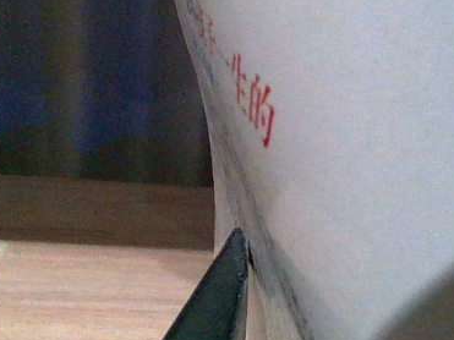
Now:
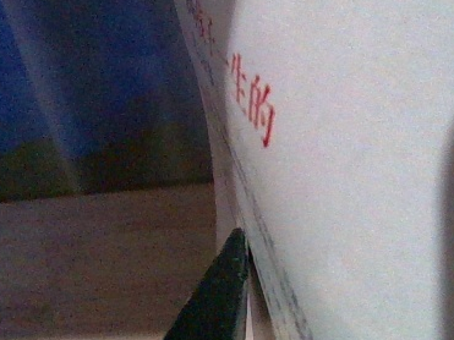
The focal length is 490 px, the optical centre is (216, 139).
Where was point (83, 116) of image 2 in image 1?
[80, 115]
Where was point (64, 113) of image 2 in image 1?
[66, 110]
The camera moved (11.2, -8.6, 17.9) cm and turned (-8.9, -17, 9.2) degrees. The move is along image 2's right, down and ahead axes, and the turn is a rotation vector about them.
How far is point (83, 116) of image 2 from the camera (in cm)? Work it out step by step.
Same point in image 1: (80, 115)
Lens distortion: small
Without the rotation = (80, 115) rotated by (8.9, 17, -9.2) degrees = (219, 50)
Disparity in x = 219 − 83 = 136 px
Pixels from centre = 219 − 216 = 3 px
Depth = (focal length × move right − pixels from centre × move ahead) ÷ disparity = (490 × 11.2 − 3 × 17.9) ÷ 136 = (5488 − 53.7) ÷ 136 = 5434.3 ÷ 136 = 40.0 cm
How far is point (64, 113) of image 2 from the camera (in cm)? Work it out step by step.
Same point in image 1: (66, 110)
Lens distortion: small
Without the rotation = (66, 110) rotated by (8.9, 17, -9.2) degrees = (206, 48)
Disparity in x = 206 − 64 = 142 px
Pixels from centre = 206 − 216 = -10 px
Depth = (focal length × move right − pixels from centre × move ahead) ÷ disparity = (490 × 11.2 − (-10) × 17.9) ÷ 142 = (5488 − (-179)) ÷ 142 = 5667 ÷ 142 = 39.9 cm
